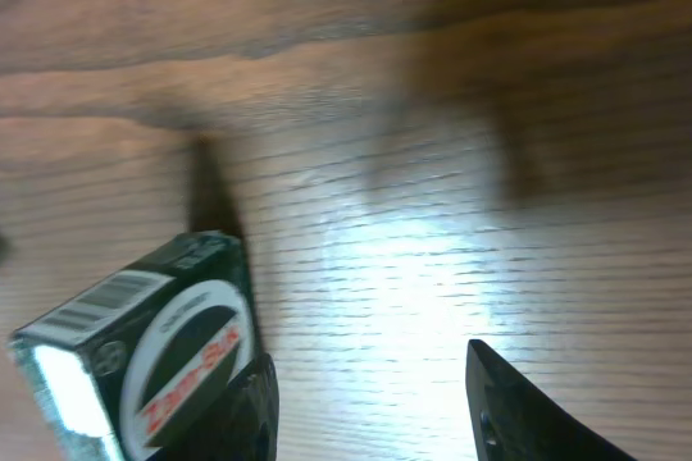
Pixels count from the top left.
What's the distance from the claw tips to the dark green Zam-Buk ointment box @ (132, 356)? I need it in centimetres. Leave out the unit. 5.5
